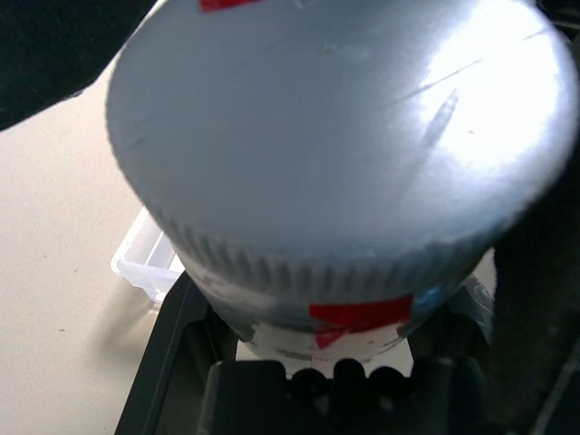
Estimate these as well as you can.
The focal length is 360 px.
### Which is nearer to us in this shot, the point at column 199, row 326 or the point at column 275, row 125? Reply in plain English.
The point at column 275, row 125.

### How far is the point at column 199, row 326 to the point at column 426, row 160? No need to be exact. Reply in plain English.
Somewhere around 6 cm.

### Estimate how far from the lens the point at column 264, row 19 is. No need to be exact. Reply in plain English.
Estimated at 5 cm.

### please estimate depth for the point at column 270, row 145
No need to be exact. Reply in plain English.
4 cm from the camera.

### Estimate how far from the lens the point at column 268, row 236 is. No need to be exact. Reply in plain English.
Around 4 cm.

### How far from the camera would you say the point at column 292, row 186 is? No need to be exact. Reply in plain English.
Somewhere near 4 cm.

